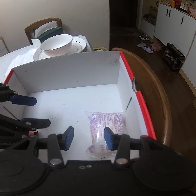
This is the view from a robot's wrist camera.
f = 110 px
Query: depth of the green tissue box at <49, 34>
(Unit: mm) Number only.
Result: 432
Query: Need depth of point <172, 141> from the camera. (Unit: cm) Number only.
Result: 89.1
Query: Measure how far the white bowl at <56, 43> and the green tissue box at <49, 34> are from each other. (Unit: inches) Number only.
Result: 5.8
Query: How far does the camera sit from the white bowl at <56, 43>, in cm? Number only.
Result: 35.4
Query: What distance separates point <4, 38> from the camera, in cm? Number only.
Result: 86.3
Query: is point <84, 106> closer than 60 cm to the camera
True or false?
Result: true
